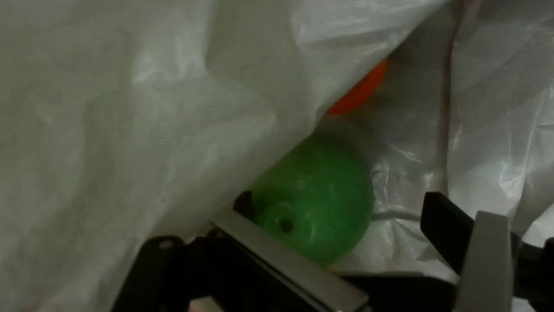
As the crow flies, the point at [221, 114] to the shiny green apple-like ball at [320, 194] is three inches.
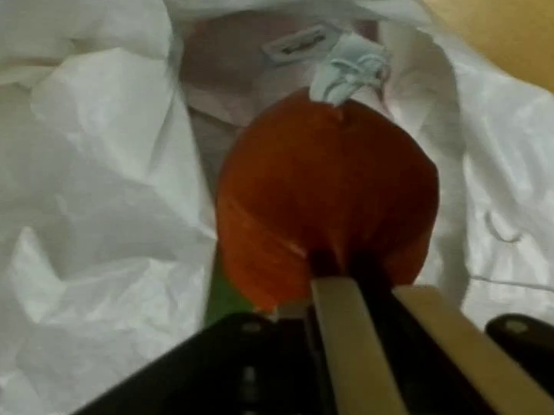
As the crow flies, the point at [367, 355] to the point at [214, 132] is nine inches.
